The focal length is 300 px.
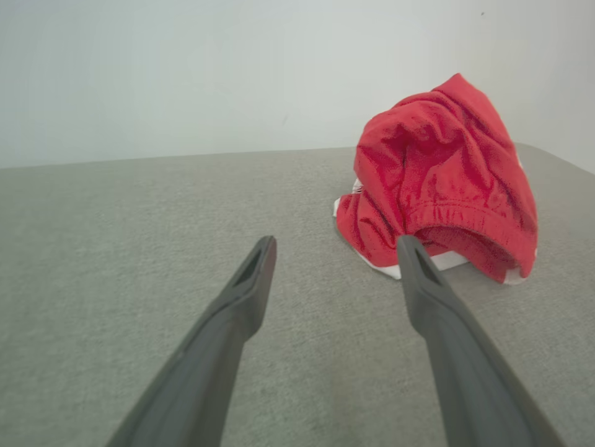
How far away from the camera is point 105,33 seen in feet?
1.394

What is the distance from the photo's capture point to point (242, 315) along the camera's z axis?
3.29 inches

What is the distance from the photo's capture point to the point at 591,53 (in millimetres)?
656

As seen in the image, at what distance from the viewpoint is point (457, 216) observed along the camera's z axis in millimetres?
180

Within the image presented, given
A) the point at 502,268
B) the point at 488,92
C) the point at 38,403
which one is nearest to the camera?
the point at 38,403

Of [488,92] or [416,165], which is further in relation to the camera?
[488,92]

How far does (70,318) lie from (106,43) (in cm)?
41.2

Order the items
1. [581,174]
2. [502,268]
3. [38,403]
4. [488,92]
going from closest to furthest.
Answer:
[38,403]
[502,268]
[581,174]
[488,92]

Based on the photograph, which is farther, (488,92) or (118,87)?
(488,92)

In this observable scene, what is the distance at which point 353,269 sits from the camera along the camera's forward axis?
21.4cm

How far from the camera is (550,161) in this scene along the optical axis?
45.5cm

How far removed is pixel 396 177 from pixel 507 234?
0.283 ft

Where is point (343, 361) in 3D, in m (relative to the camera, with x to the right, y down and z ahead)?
(0.026, 0.077, 0.161)

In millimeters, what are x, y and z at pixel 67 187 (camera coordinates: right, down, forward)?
(-214, -33, 299)

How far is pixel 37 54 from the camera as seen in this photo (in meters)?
0.415

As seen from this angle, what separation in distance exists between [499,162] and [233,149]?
0.447m

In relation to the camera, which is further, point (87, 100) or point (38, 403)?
point (87, 100)

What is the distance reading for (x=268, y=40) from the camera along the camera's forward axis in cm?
48.1

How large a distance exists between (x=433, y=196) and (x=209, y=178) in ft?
0.739

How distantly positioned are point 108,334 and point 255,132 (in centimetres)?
43.6

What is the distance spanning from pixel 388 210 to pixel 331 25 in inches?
16.63

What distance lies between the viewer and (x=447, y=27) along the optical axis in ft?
1.778

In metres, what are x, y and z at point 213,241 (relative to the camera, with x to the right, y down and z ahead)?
(-0.062, 0.014, 0.232)
